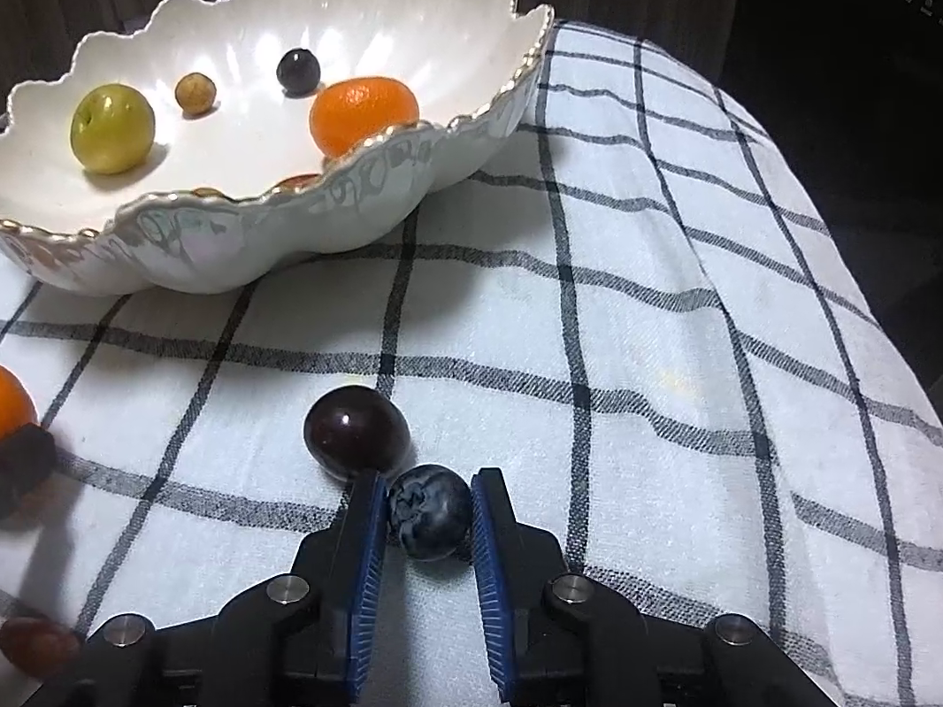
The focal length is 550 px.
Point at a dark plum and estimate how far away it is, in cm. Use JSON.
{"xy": [353, 429], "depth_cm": 13.4}
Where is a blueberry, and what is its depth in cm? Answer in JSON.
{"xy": [431, 504], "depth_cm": 12.2}
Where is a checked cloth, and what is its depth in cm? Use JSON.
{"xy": [628, 317], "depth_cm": 17.4}
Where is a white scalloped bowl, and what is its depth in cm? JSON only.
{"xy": [205, 213], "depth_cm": 12.7}
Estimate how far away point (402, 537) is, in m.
0.123
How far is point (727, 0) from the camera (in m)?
0.617
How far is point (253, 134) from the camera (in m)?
0.266
